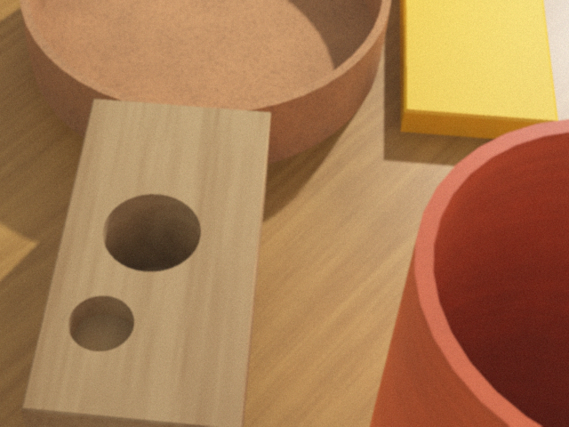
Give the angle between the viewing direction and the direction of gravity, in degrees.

39

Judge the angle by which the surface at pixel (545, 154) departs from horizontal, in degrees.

90

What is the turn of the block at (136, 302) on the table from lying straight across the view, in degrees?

87

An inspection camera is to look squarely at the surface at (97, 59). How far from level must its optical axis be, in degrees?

90

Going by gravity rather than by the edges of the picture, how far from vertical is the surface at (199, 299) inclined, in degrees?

90

